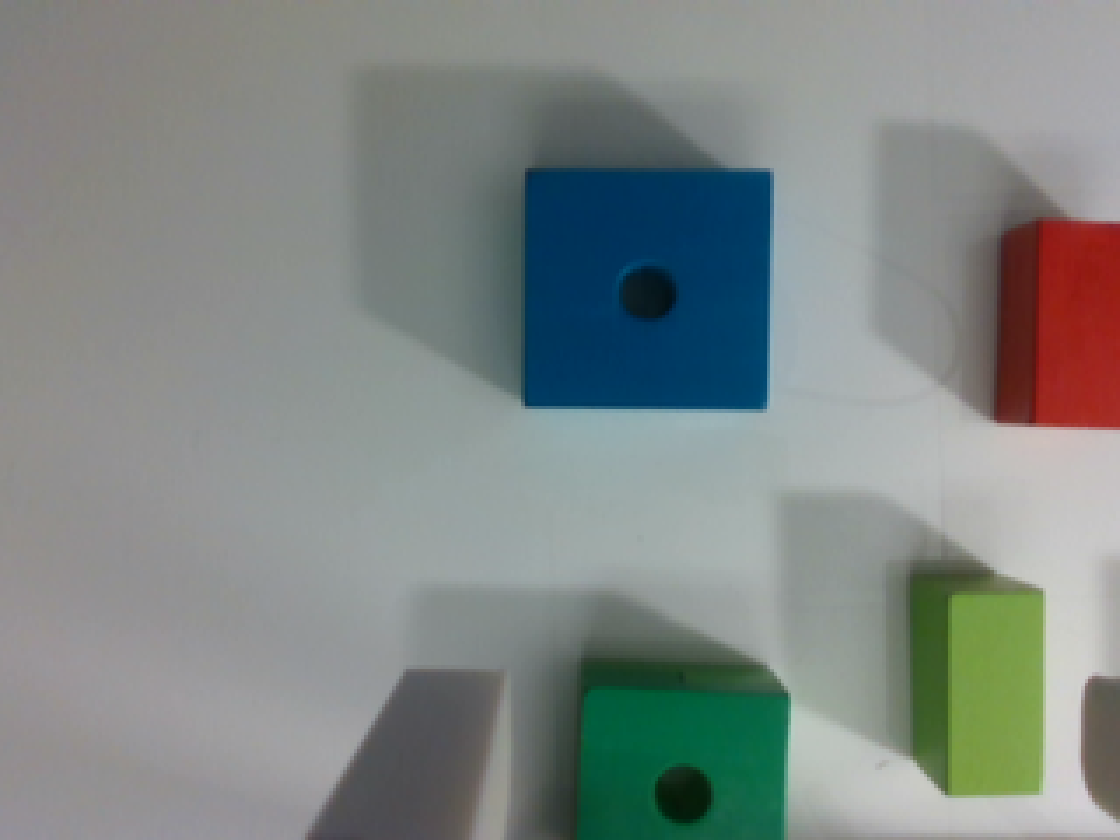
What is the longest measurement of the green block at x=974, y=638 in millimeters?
62
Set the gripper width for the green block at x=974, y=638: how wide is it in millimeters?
36
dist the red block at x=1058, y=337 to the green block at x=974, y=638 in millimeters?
89
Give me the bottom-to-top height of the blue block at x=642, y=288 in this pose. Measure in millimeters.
30
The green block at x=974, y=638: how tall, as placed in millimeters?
30
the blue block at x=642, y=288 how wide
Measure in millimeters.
69
